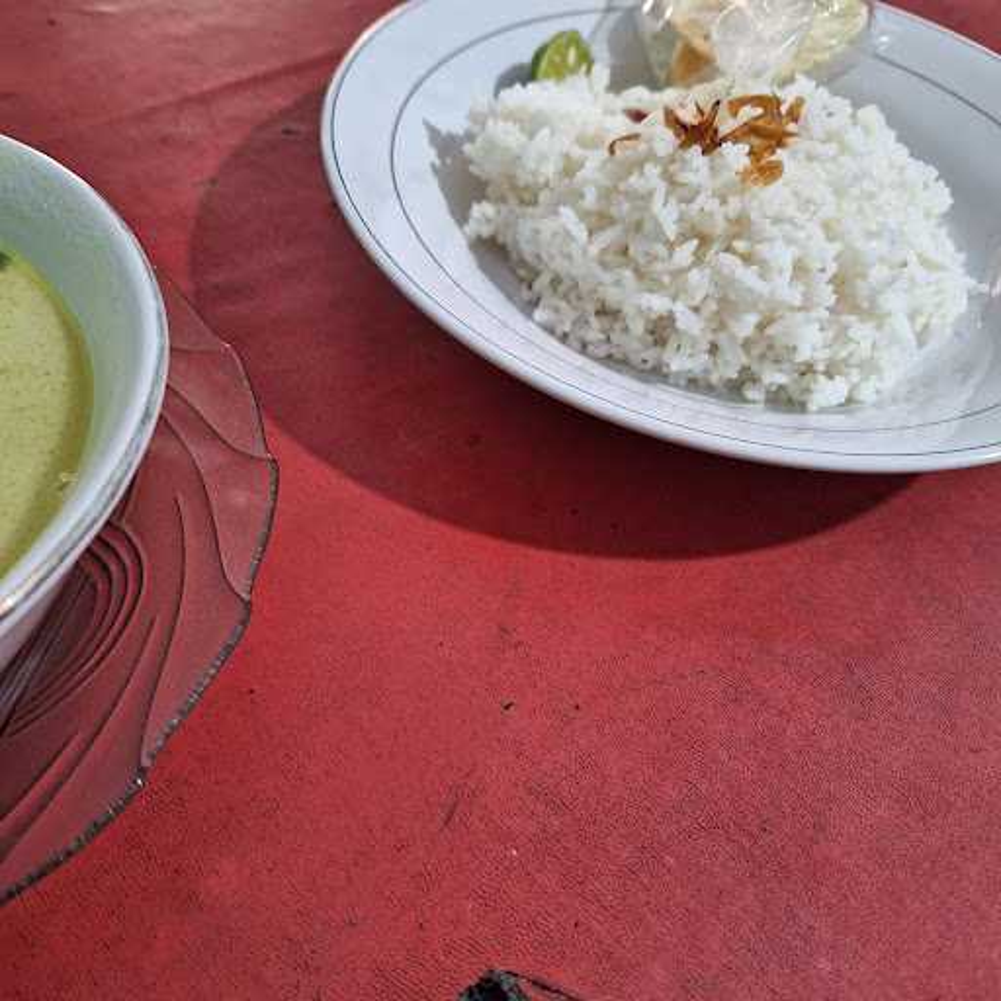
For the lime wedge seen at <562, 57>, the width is 0.8 in.
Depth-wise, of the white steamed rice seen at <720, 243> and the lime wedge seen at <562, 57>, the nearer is the white steamed rice.
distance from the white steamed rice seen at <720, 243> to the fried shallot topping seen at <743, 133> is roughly 1.4 in
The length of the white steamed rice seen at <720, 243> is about 5.8 in.
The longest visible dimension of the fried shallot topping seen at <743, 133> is 2.1 in.
